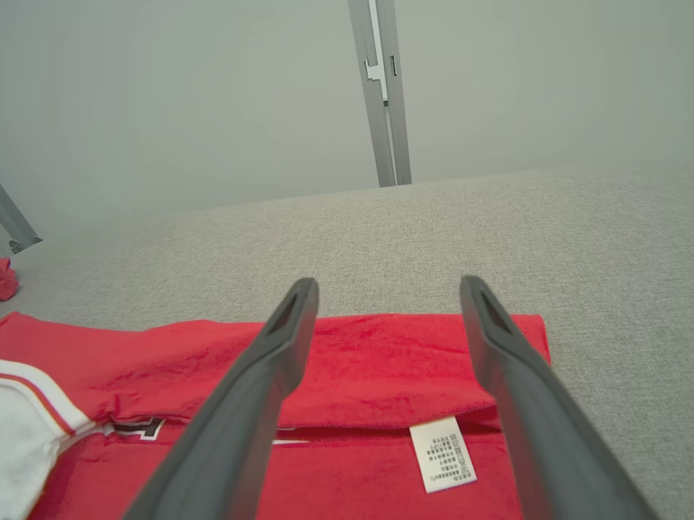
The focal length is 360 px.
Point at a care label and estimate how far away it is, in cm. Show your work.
Pixel: (444, 461)
Edges: (418, 460), (465, 447)
Apparent size = sqrt((465 - 418)**2 + (460 - 447)**2) = 49 px
True size ~ 2.5 cm
Depth = focal length * true size / apparent size = 360 * 2.5 / 49 = 18.4 cm
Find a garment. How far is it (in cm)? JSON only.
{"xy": [110, 387], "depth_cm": 22.5}
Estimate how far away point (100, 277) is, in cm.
39.4
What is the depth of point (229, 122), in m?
0.754
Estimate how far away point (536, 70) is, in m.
0.663
